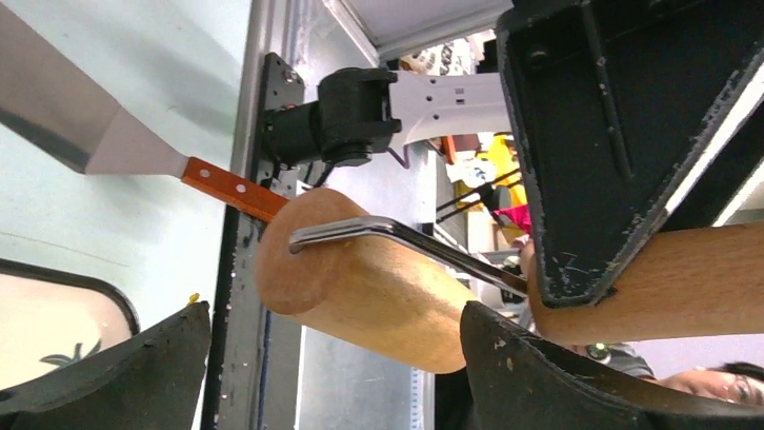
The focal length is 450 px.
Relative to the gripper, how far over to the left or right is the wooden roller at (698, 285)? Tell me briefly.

About 8.4 cm right, I think.

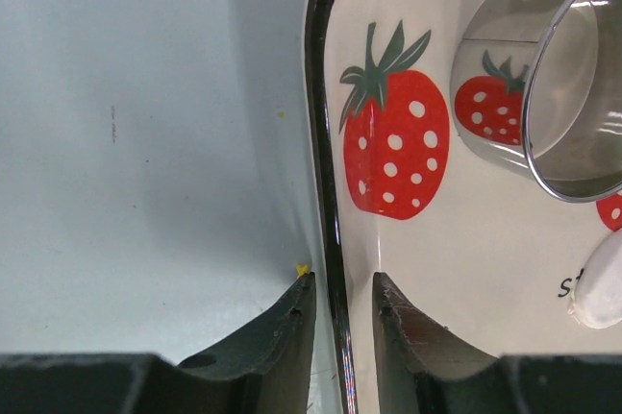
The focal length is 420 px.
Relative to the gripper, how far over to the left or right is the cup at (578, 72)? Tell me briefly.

About 8.6 cm right, I think.

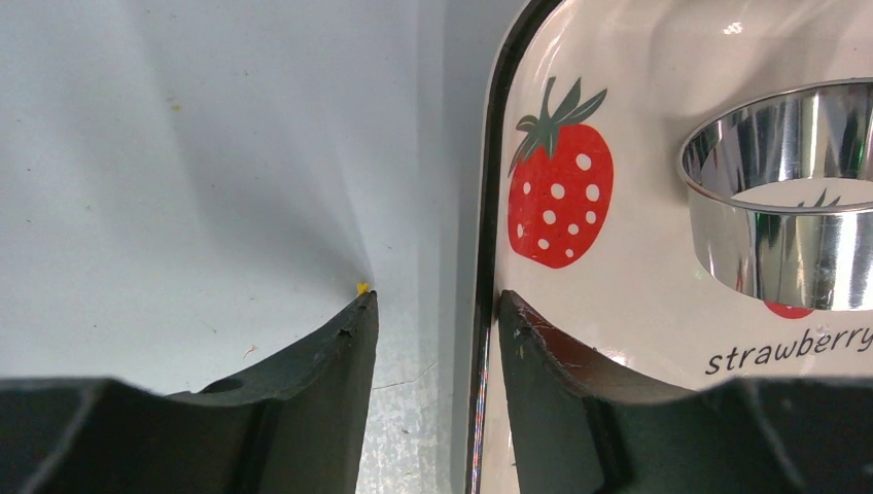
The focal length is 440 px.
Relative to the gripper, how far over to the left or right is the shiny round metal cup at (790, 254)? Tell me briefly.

About 9.3 cm right, I think.

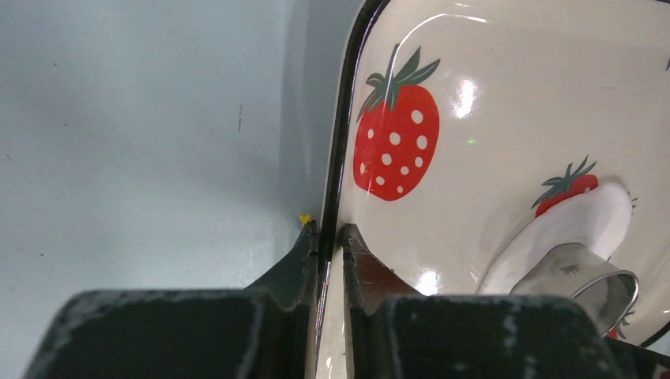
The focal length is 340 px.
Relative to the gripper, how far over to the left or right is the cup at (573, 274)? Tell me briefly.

About 13.4 cm right, I think.

